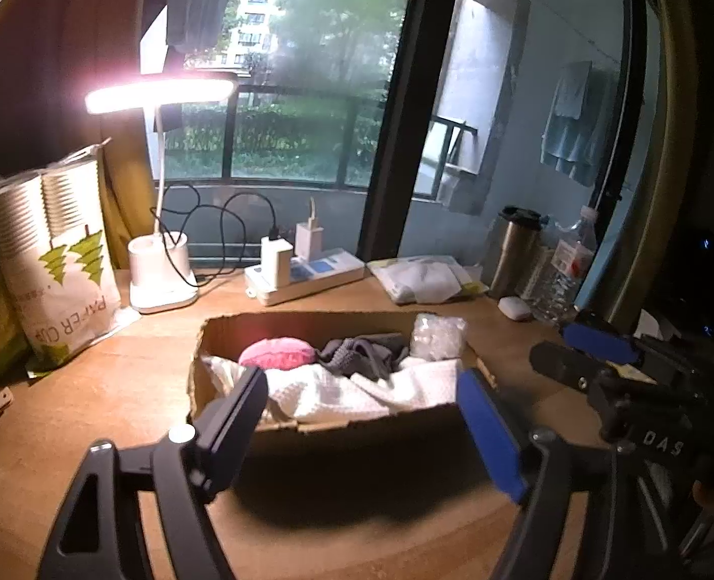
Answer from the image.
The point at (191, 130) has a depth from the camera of 16.7 inches.
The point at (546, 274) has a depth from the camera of 18.9 inches.
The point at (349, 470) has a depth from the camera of 9.2 inches.
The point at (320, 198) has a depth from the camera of 23.6 inches.
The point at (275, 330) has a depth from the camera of 11.9 inches.
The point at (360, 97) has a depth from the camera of 19.8 inches.
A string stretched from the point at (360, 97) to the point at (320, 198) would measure 8.6 inches.
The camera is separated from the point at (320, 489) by 8.4 inches.
